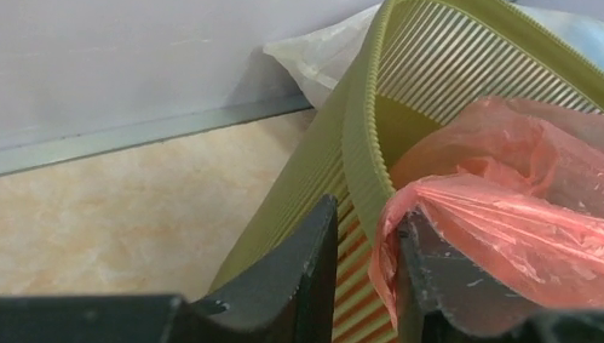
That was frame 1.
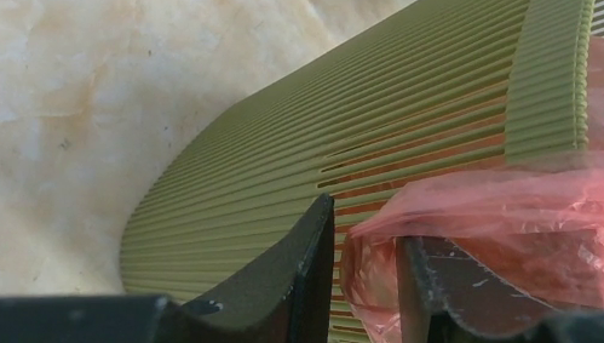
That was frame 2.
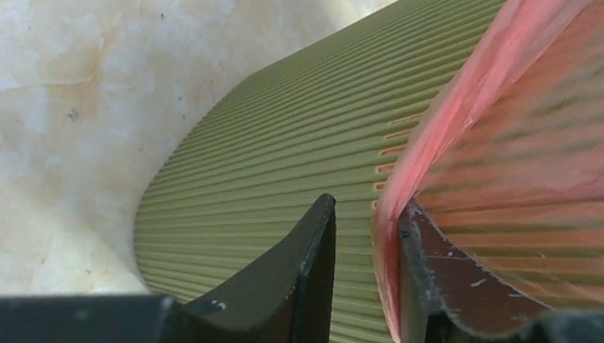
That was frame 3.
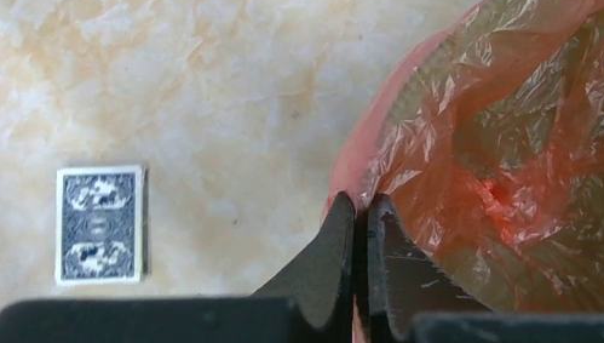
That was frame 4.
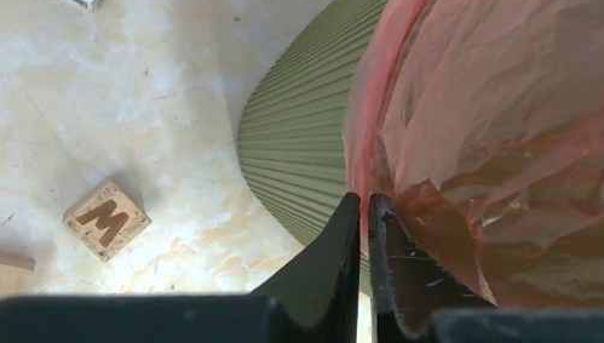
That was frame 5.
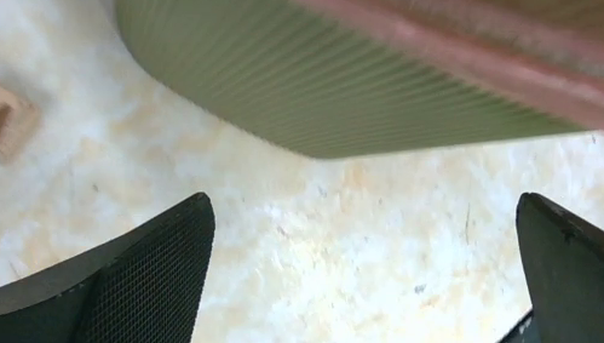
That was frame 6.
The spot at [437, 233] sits 40 centimeters from the camera.
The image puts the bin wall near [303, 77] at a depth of 22 centimeters.
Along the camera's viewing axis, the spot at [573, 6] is 11 centimeters out.
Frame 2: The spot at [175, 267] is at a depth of 29 centimeters.
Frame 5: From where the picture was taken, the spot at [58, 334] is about 4 centimeters away.
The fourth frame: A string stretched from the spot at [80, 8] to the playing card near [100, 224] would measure 18 centimeters.
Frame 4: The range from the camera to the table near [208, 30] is 45 centimeters.
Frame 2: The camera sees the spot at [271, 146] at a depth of 25 centimeters.
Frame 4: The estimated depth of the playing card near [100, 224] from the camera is 43 centimeters.
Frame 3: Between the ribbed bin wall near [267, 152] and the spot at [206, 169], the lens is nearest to the ribbed bin wall near [267, 152].
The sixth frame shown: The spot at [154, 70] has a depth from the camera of 31 centimeters.
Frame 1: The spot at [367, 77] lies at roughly 20 centimeters from the camera.
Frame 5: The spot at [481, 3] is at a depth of 12 centimeters.
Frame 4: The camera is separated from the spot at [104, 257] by 43 centimeters.
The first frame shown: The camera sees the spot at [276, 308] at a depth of 8 centimeters.
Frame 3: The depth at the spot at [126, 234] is 32 centimeters.
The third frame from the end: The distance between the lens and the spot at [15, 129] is 45 centimeters.
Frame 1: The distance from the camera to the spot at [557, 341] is 3 centimeters.
